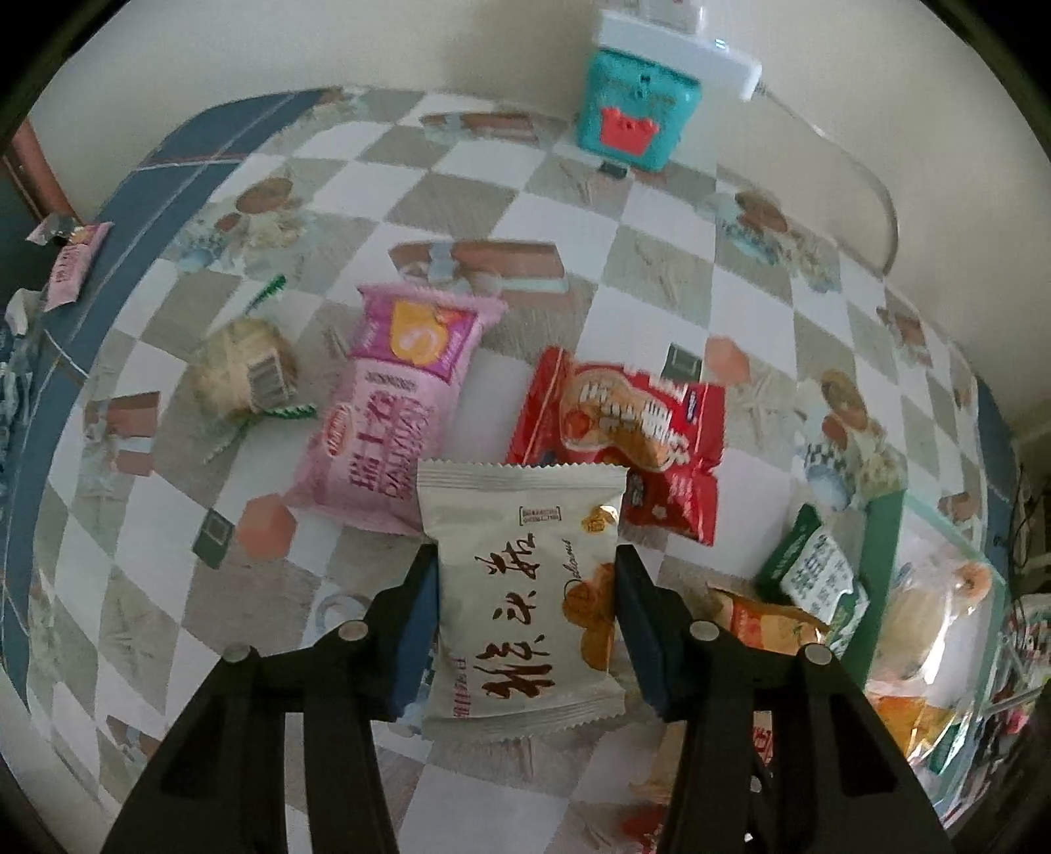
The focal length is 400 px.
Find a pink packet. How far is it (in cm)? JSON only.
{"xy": [392, 404], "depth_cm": 13.3}
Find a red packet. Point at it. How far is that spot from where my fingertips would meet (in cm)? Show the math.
Where the fingertips would meet: at (523, 556), depth ≈ 13.1 cm
Red packet: at (644, 422), depth ≈ 13.6 cm
Ahead = object depth - fingertip depth = 13.6 - 13.1 = 0.5 cm
Right of the fingertips ≈ 4.2 cm
Down from the fingertips ≈ -4.5 cm
Distance = √(ahead² + right² + down²) = √(0.5² + 4.2² + (-4.5)²) = 6.2 cm
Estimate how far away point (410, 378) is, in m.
0.136
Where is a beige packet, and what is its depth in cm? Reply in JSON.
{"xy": [527, 540], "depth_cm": 11.4}
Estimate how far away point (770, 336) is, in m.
0.208
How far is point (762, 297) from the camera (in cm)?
21.7
